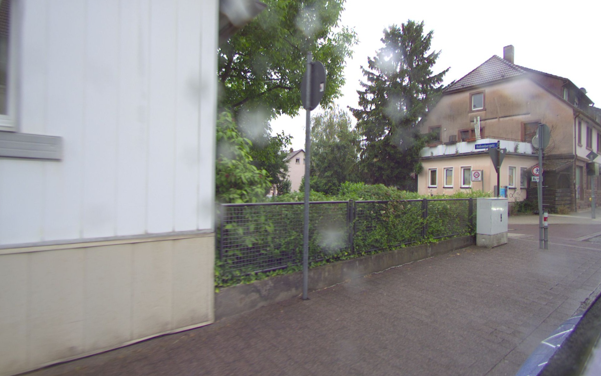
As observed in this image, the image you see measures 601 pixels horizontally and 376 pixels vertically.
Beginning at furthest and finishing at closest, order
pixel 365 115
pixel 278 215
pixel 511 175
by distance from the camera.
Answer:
pixel 365 115 > pixel 511 175 > pixel 278 215

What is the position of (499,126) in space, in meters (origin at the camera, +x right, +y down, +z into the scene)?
(15.39, -4.60, 25.40)

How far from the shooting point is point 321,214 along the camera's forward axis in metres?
4.73

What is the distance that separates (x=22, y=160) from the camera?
2357 millimetres

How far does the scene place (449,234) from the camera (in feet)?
23.8

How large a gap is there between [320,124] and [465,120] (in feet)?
74.9

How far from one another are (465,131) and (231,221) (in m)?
27.7

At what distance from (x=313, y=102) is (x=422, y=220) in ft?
12.0

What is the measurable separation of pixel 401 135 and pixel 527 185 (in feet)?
30.8

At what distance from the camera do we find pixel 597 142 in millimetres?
26217

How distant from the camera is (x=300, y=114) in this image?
15882 mm

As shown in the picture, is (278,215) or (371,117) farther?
(371,117)

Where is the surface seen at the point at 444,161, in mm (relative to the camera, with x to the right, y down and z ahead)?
(10508, -1896, 23893)

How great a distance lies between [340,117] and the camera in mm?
43768

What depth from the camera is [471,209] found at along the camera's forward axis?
8.02 metres

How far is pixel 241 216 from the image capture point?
4.48 m

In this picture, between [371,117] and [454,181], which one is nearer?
[454,181]

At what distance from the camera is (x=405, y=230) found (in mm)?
5931

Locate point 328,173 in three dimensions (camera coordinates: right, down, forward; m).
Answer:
(3.52, -1.74, 41.12)

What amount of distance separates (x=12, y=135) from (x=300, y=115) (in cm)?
1407

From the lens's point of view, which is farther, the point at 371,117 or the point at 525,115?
the point at 371,117

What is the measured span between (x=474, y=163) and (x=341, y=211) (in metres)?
20.0

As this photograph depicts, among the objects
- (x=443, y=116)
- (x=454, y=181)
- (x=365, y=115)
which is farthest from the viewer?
(x=365, y=115)
